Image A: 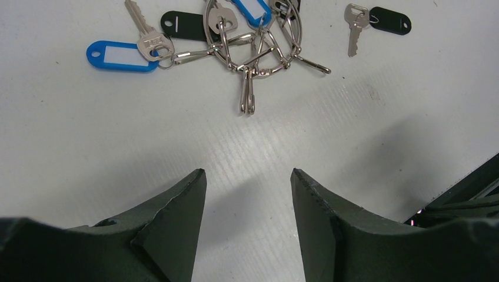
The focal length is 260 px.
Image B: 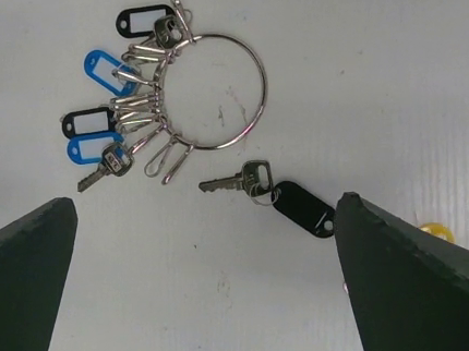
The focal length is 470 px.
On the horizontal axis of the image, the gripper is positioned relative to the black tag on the left.
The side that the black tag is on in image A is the right.
